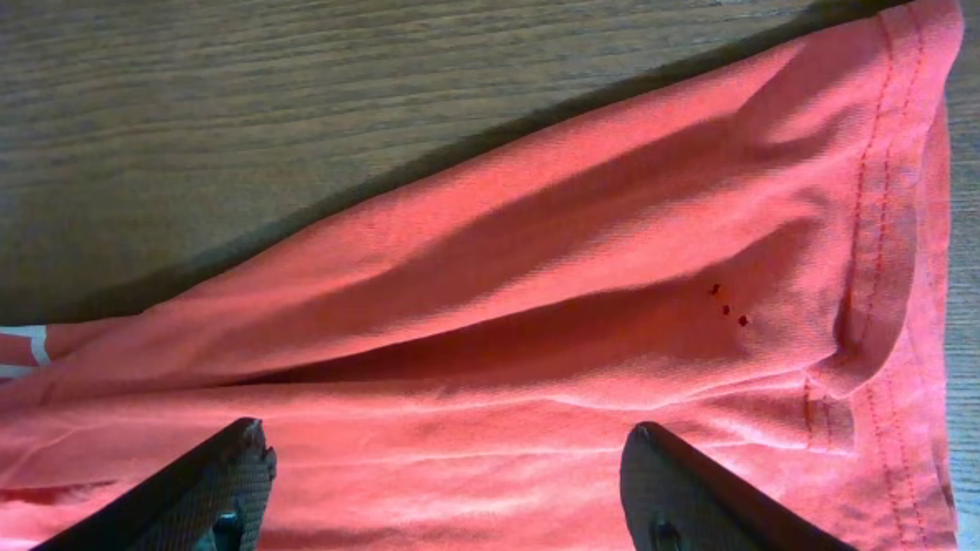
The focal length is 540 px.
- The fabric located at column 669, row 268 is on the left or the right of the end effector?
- Easy: right.
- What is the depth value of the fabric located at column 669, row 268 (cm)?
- Estimated at 18.2 cm.
